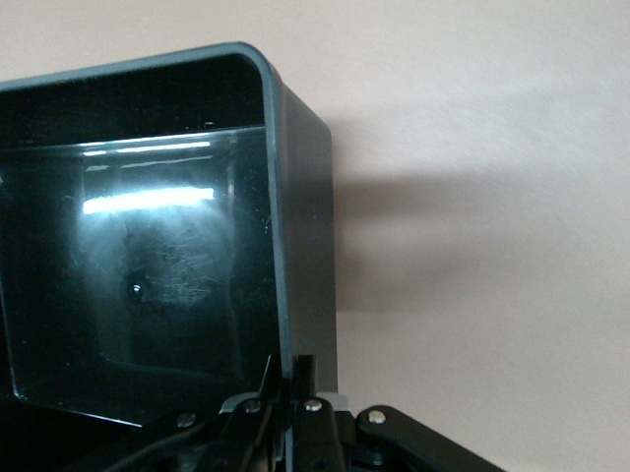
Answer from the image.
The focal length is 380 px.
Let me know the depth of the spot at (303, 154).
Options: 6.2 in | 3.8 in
6.2 in

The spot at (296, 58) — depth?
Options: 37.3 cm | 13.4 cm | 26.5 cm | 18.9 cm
26.5 cm

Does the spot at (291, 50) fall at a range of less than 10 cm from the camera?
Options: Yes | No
No

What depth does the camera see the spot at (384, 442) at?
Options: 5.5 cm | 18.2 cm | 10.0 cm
10.0 cm

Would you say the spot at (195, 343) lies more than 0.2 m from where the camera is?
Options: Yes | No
Yes

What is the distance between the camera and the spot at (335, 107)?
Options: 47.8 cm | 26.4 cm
26.4 cm

